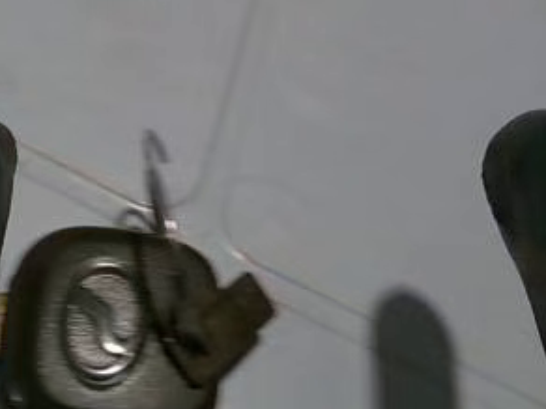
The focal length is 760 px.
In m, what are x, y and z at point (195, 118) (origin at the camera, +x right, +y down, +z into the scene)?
(-0.016, -0.017, 0.150)

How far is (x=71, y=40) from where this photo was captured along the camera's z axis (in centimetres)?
15.0

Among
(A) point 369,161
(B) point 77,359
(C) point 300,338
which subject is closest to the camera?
(B) point 77,359

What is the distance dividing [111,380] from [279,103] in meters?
0.070

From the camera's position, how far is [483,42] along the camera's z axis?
185 millimetres

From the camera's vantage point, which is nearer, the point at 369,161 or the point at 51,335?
the point at 51,335

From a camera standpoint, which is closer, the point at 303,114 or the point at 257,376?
the point at 257,376

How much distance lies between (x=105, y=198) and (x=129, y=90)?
25 millimetres

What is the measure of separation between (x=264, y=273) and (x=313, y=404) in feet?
0.076

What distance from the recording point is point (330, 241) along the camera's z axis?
0.145m

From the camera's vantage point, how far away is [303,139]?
0.155 m

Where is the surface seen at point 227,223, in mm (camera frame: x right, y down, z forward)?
(-9, 3, 141)

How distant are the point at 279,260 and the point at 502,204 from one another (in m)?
0.047

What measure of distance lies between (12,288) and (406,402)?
67 mm

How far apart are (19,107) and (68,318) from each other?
0.153 feet

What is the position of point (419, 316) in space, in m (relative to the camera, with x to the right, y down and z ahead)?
(0.026, 0.020, 0.143)

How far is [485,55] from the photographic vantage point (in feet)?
0.601

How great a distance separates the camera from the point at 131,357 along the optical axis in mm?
115

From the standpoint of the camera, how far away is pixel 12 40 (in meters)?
0.146

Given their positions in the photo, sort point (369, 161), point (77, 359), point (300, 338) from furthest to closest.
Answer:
point (369, 161) → point (300, 338) → point (77, 359)

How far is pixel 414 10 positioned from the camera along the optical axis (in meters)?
0.184

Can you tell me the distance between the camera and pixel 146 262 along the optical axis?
0.122 m

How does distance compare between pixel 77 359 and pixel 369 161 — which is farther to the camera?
pixel 369 161
